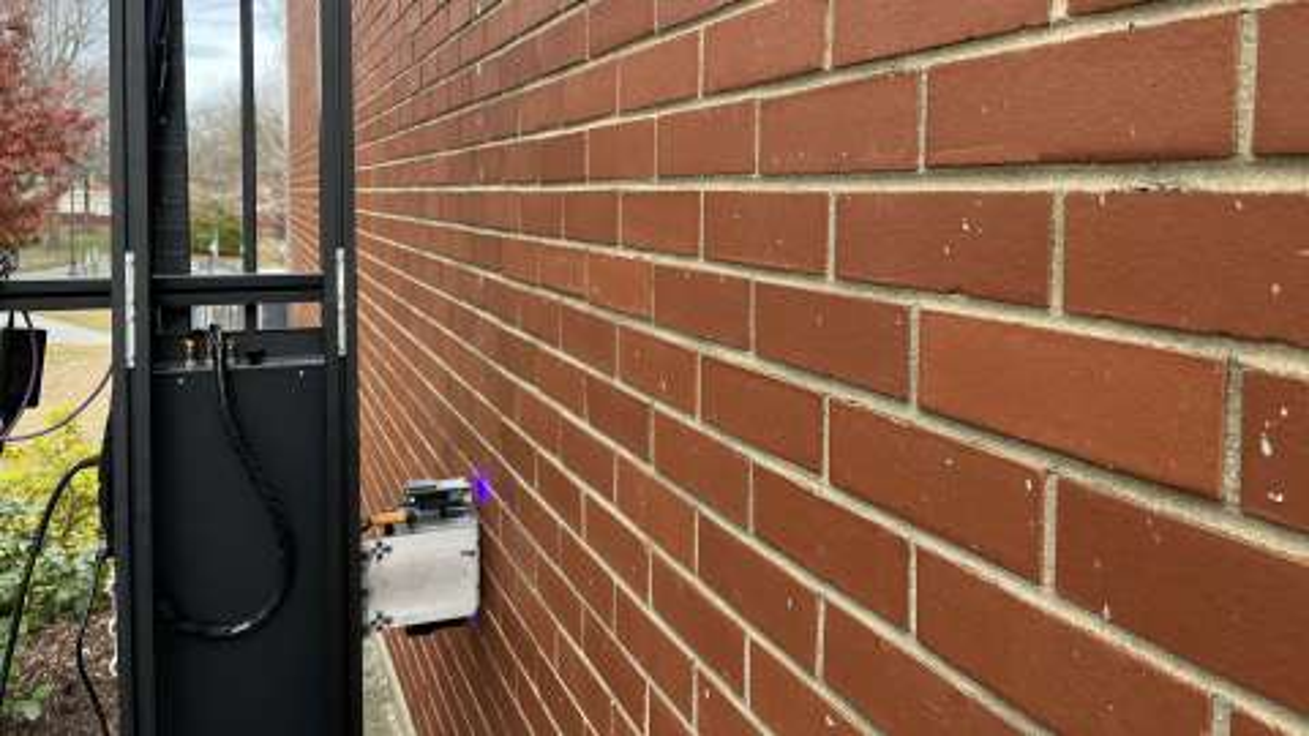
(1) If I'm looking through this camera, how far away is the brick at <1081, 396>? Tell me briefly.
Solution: The brick at <1081, 396> appears at a camera distance of 83.2 centimetres.
